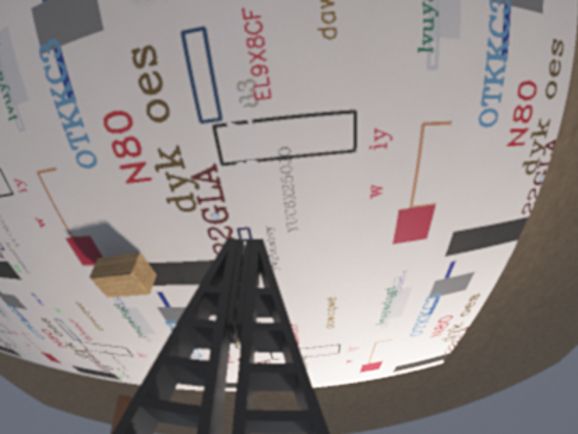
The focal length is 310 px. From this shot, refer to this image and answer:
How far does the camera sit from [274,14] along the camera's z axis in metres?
0.112

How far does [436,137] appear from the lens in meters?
0.154

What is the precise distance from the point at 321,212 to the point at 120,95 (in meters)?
0.130

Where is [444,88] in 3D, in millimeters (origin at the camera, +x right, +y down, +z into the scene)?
(82, -65, 136)

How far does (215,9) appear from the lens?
0.108 m

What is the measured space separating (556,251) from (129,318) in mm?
1952

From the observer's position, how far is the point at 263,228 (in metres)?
0.187

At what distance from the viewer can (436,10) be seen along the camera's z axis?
0.110 meters

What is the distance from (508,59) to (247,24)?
0.142 m

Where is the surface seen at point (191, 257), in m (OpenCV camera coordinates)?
(-0.066, 0.028, 0.201)

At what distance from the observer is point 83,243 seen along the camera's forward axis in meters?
0.190

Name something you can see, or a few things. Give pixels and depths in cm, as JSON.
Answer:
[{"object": "block", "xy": [123, 275], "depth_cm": 18.1}]

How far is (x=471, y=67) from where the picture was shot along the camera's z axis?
128 millimetres

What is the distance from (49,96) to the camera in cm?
12.2

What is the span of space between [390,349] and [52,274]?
0.352 metres
